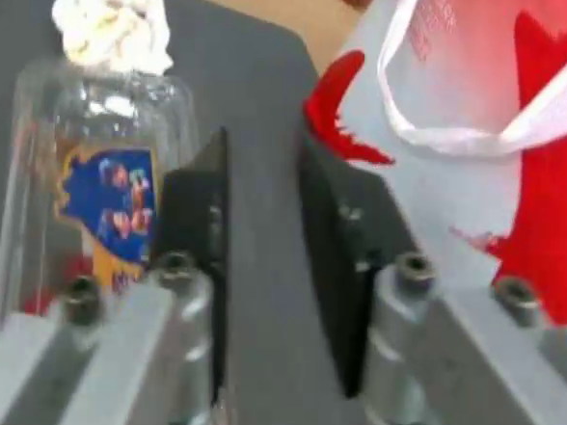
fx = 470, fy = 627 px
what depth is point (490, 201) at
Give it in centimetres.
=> 28.6
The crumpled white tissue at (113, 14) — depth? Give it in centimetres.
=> 32.6
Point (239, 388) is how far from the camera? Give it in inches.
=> 10.7
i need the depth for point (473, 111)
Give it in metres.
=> 0.284
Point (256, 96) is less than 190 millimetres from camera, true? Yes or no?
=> no
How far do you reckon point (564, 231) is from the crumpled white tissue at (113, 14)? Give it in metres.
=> 0.300
